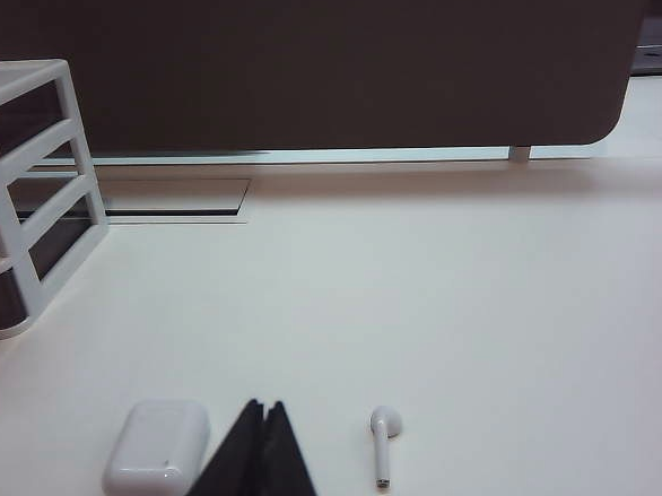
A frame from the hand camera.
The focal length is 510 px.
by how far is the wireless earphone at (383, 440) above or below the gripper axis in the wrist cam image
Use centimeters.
down 15.5 centimeters
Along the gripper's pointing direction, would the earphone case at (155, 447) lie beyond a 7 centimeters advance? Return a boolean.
true
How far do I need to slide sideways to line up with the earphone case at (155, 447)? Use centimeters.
left 7.1 centimeters
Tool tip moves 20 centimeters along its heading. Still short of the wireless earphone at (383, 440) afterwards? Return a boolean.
false
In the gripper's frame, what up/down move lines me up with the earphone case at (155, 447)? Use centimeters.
down 14.3 centimeters
